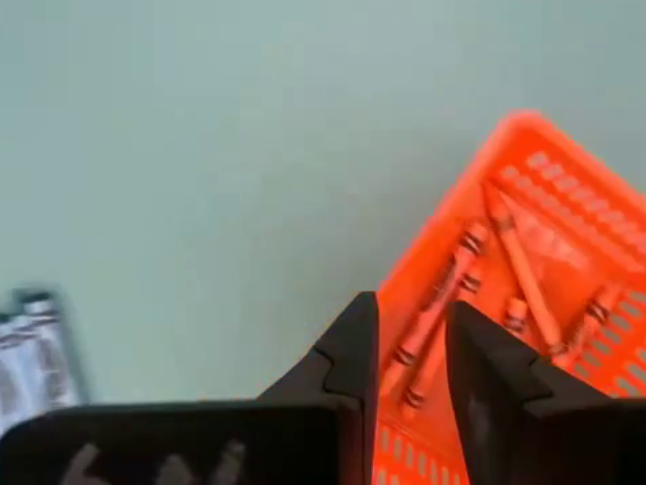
Taking the orange tray near (x=571, y=270) as the fixed target, in which direction, right or left, must the orange crayon near (x=435, y=317) travel within the frame?
Answer:
right
Say the robot moves its gripper 13cm forward in the direction it's pointing. Would the fingertips end up short of where they'd be level with the orange tray near (x=571, y=270)? Write 1 for yes and 0 for no.
Answer:
0
